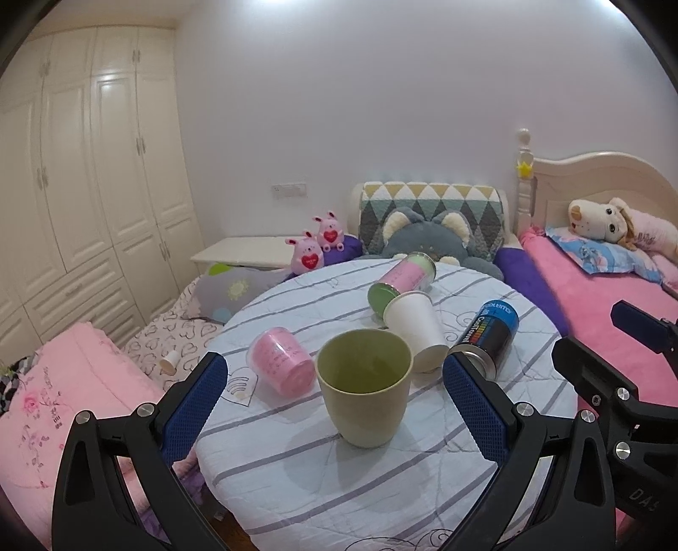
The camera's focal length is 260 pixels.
> Along the viewing direction, how far away is the spot at pixel (411, 86)?
roughly 93.5 cm
> Which is at less depth: the spot at pixel (429, 471) or the spot at pixel (284, 414)?
the spot at pixel (429, 471)
> What's the depth to the spot at pixel (530, 350)?
roughly 27.0 cm
> In this picture, how far from the camera is the spot at pixel (145, 306)?
roughly 148.9 cm
> The spot at pixel (328, 205) is how far from the camera?
roughly 140.4 cm
